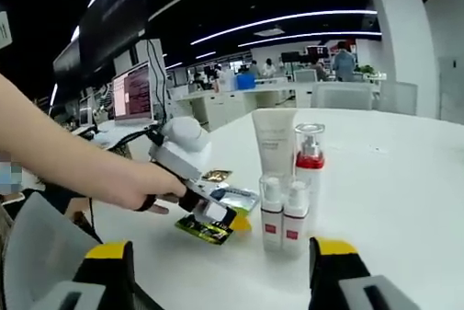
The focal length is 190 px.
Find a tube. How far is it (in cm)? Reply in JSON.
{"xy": [273, 122], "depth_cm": 24.0}
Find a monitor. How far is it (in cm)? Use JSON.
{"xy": [132, 91], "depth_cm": 70.0}
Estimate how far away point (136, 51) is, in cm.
69.8
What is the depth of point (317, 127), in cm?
21.7
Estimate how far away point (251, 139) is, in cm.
71.6
